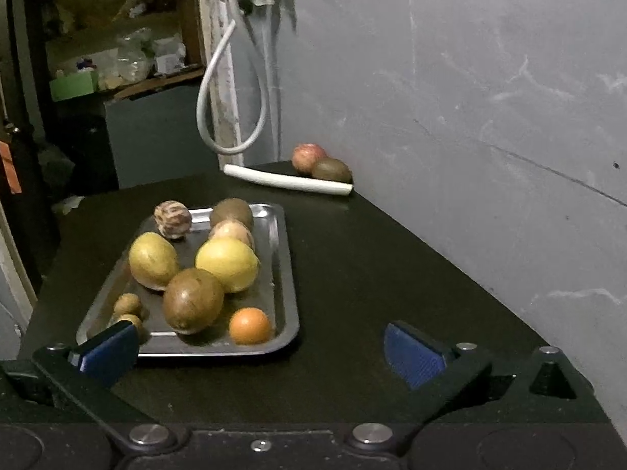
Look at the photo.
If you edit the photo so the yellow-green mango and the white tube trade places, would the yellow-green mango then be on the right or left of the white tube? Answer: Right
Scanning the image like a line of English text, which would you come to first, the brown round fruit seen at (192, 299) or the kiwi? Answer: The brown round fruit
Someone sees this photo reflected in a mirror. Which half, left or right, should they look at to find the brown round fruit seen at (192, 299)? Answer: Right
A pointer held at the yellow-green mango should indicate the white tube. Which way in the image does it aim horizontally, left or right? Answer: Right
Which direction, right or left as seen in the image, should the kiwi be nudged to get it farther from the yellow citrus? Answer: Right
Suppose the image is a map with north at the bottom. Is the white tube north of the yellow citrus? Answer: No
